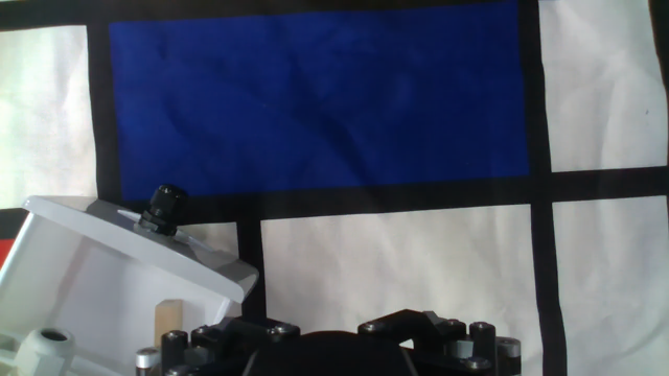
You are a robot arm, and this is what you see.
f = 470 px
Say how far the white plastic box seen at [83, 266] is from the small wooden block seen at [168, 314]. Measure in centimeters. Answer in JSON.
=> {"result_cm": 9.1}
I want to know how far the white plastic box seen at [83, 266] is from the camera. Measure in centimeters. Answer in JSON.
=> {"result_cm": 41.5}
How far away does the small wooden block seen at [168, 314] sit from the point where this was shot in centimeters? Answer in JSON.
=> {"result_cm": 39.9}
